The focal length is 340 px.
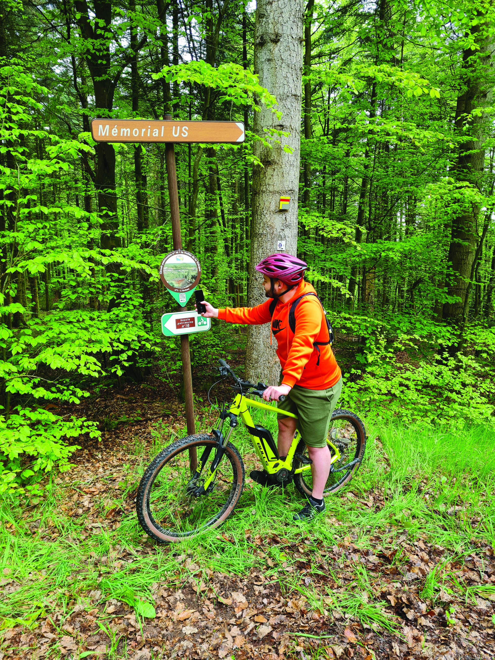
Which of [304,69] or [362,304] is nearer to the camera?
[304,69]

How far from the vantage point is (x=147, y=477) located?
7.84ft

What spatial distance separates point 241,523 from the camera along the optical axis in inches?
111

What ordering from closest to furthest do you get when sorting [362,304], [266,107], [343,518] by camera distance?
[343,518] < [266,107] < [362,304]

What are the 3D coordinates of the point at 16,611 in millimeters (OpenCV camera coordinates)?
(-1497, 1828, 2178)

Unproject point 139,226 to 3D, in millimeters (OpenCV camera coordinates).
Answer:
(-2605, -2499, 8109)

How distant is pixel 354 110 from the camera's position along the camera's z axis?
7.04 m

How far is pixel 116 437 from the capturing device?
5066mm

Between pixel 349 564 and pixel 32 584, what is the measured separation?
2.31 meters

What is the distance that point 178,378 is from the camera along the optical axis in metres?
7.41

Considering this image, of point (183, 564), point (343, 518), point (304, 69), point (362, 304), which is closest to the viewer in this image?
point (183, 564)

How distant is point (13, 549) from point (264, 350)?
3087 mm

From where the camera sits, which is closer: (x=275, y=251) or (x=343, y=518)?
(x=343, y=518)

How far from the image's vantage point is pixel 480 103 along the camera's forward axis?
661 cm

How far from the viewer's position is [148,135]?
8.52 ft

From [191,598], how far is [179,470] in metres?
1.08

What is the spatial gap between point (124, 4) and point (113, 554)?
9276mm

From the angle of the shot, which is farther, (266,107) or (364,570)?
(266,107)

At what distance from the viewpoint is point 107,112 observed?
18.4 ft

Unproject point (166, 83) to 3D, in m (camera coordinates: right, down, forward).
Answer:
(-1.54, -4.71, 6.41)

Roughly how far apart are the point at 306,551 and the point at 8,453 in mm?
2584

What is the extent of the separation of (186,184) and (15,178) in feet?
25.1

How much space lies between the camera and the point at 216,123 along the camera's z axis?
2.76 metres
